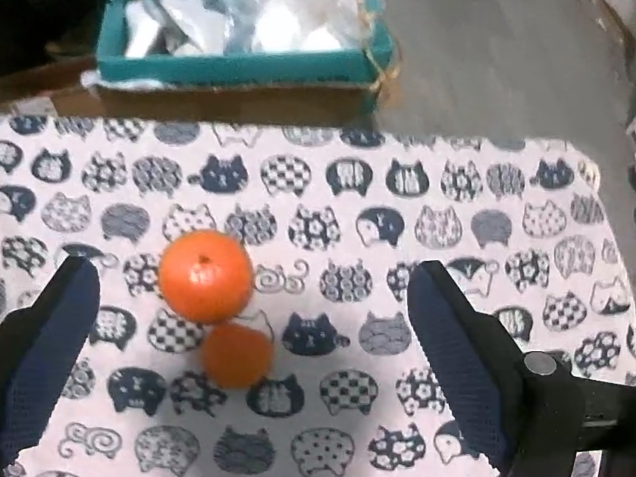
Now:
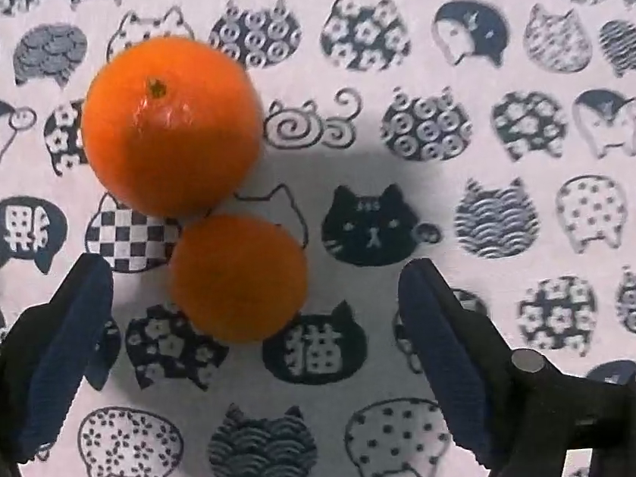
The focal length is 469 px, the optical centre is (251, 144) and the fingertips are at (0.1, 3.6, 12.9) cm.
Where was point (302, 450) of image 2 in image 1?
[267, 452]
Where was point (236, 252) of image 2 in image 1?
[237, 341]
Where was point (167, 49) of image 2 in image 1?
[207, 238]
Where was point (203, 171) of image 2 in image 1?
[223, 304]
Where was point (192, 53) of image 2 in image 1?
[220, 241]
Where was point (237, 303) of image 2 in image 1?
[233, 370]
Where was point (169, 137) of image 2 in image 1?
[209, 286]
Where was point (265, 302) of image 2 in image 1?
[249, 370]
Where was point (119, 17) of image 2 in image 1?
[170, 206]
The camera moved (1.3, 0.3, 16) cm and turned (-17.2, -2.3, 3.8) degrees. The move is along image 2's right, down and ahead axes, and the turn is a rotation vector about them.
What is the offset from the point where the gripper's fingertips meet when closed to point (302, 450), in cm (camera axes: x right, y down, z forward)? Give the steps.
Match in image 1: (267, 452)
Lens distortion: too large to triangulate
Estimated depth ≈ 14.5 cm
Right of the camera ≈ 1.9 cm
Down from the camera ≈ 11.3 cm
From the fingertips = (right, down, depth) - fingertips = (1.9, 11.3, 14.5) - (0.1, 3.6, 12.9) = (1.8, 7.7, 1.6) cm
Between the fingers? no
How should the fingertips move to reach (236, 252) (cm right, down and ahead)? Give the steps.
Match in image 1: (237, 341)
Lens distortion: too large to triangulate
Estimated depth ≈ 14.2 cm
Right of the camera = (x - centre x) * depth / focal length = (236 - 251) * 14.2 / 469 = -0.5 cm
Down from the camera = (y - centre y) * depth / focal length = (252 - 144) * 14.2 / 469 = 3.3 cm
From the fingertips = (right, down, depth) - fingertips = (-0.5, 3.3, 14.2) - (0.1, 3.6, 12.9) = (-0.6, -0.3, 1.3) cm
Between the fingers? maybe
